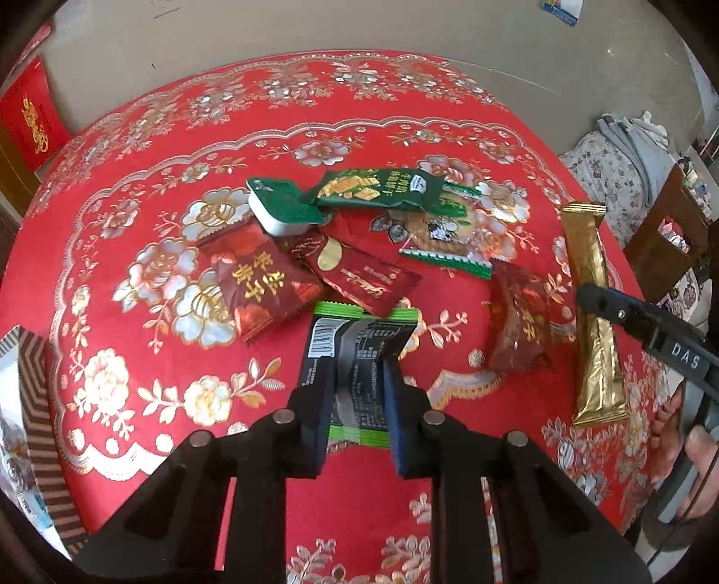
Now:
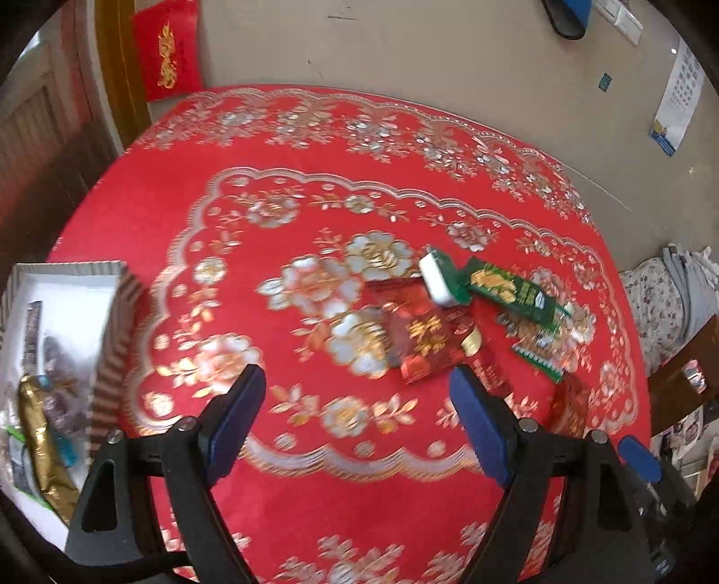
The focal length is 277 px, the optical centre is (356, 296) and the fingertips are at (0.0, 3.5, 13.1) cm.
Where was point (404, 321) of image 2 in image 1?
[230, 269]
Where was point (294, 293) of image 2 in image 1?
[140, 287]
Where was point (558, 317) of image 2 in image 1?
[459, 198]
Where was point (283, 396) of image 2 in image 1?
[149, 396]
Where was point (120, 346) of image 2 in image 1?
[40, 399]
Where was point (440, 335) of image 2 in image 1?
[275, 270]
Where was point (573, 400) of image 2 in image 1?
[519, 295]
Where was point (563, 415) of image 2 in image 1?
[508, 320]
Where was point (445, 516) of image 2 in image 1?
[372, 496]
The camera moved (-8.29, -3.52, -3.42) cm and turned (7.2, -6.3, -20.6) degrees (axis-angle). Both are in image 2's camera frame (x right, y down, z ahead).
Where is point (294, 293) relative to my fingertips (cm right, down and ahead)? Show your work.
Match in image 1: (140, 287)
Lens distortion: too large to triangulate
Estimated depth ≈ 20.8 cm
Right of the camera = (x - centre x) * depth / focal length = (294 - 356) * 20.8 / 277 = -4.7 cm
Down from the camera = (y - centre y) * depth / focal length = (293 - 296) * 20.8 / 277 = -0.2 cm
From the fingertips = (right, down, depth) - fingertips = (-4.7, -0.2, 20.8) - (0.0, 3.5, 13.1) = (-4.7, -3.7, 7.7) cm
Would the fingertips close on that exact spot? no
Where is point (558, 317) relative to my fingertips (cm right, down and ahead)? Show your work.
Match in image 1: (459, 198)
Lens distortion: too large to triangulate
Estimated depth ≈ 21.8 cm
Right of the camera ≈ 19.8 cm
Down from the camera ≈ 2.0 cm
From the fingertips = (right, down, depth) - fingertips = (19.8, 2.0, 21.8) - (0.0, 3.5, 13.1) = (19.8, -1.5, 8.7) cm
Would the fingertips close on that exact spot? no
